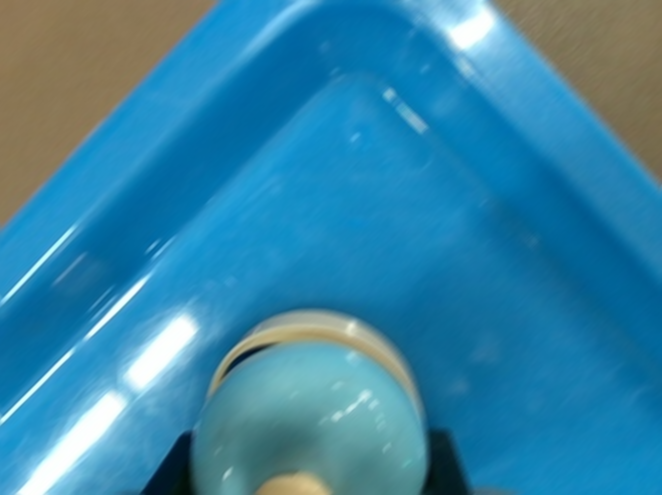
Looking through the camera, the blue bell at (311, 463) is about 11 cm away.
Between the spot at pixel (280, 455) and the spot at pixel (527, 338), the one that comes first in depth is the spot at pixel (280, 455).
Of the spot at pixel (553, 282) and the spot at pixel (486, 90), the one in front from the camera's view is the spot at pixel (486, 90).
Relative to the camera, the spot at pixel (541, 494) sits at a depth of 15 cm.
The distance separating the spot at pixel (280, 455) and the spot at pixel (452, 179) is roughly 8 cm.
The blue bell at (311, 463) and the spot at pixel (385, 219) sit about 7 cm from each other.
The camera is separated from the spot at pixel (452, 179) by 15 cm.
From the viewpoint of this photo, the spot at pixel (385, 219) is 15 cm away.
